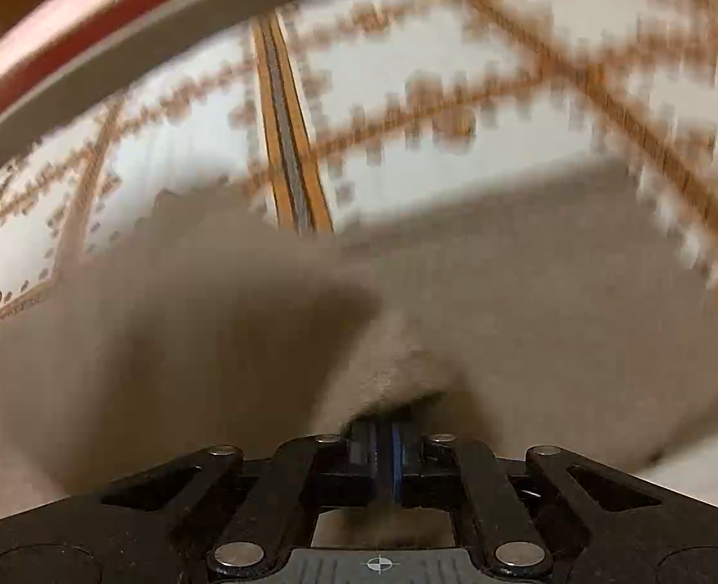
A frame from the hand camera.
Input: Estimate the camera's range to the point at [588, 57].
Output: 0.315 metres
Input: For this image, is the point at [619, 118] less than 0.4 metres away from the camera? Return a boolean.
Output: True
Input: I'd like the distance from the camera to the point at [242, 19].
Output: 0.934 metres
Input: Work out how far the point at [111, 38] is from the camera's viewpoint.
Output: 0.908 metres
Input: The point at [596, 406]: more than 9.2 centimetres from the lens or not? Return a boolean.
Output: True
